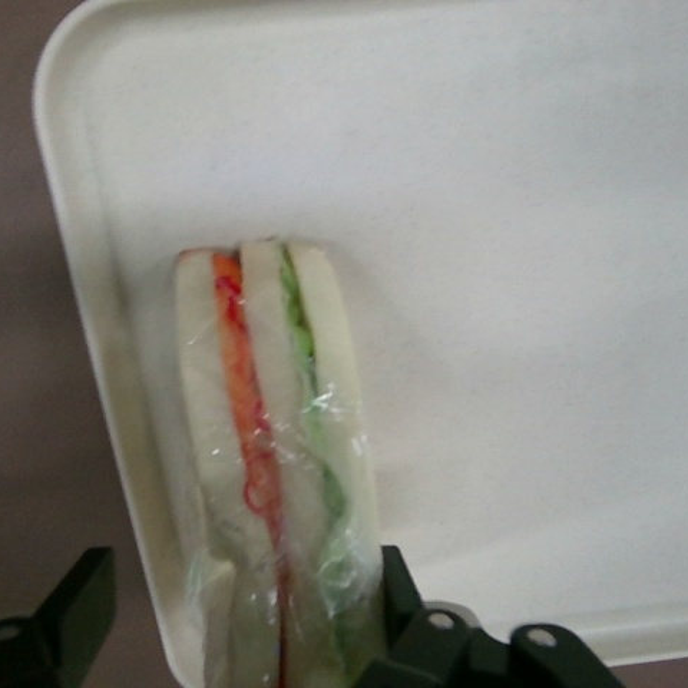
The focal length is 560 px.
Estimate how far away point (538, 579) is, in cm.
23.4
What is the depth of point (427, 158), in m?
0.182
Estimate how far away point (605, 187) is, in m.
0.188
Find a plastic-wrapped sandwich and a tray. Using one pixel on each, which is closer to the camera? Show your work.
Plastic-wrapped sandwich: at (290, 562), depth ~ 13.1 cm
Tray: at (535, 182), depth ~ 18.6 cm
Compare the depths: 13.1 < 18.6
Closer: plastic-wrapped sandwich
